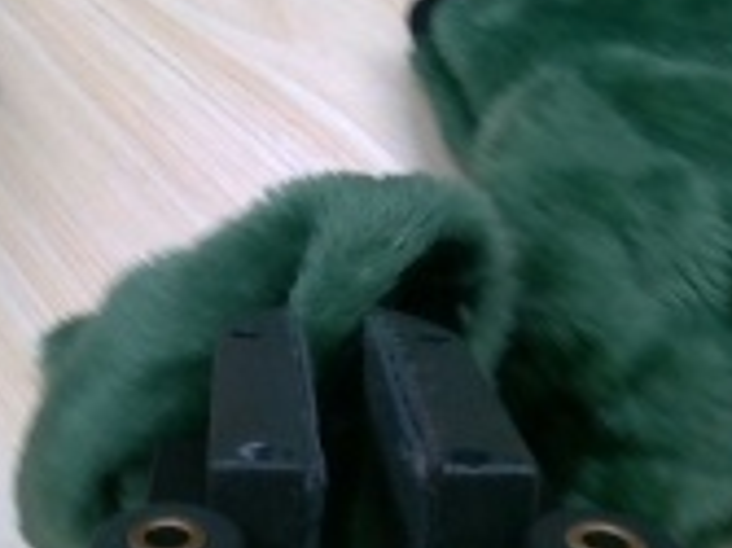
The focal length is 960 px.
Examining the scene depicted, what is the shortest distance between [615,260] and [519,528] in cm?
9.2

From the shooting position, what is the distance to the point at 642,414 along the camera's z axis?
153mm

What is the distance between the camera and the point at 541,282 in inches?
6.31

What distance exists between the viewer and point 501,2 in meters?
0.201

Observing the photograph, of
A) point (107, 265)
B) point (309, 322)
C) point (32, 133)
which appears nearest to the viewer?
point (309, 322)

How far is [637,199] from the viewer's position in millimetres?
163

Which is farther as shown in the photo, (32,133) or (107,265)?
(32,133)

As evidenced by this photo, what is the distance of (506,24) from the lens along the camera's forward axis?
19.9 cm

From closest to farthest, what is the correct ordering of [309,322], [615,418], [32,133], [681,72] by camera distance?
[309,322] < [615,418] < [681,72] < [32,133]

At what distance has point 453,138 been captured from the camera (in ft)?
0.710

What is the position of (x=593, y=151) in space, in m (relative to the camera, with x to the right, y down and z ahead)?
(0.038, -0.021, 0.170)

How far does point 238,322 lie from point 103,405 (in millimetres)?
26

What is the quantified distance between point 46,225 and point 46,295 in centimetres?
2.0

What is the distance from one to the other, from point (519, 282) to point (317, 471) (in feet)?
0.306

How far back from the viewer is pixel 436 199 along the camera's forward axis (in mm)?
116

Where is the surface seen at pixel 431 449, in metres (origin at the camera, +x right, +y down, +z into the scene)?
(0.005, 0.014, 0.076)

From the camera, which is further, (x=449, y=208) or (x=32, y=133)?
(x=32, y=133)

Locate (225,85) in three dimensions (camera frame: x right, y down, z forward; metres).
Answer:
(-0.035, -0.047, 0.237)

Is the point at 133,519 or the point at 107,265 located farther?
the point at 107,265

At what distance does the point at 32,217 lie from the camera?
214 millimetres

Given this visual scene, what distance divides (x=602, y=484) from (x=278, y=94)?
0.126 m

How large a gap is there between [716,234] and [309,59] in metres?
0.118

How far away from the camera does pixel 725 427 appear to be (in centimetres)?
15.3
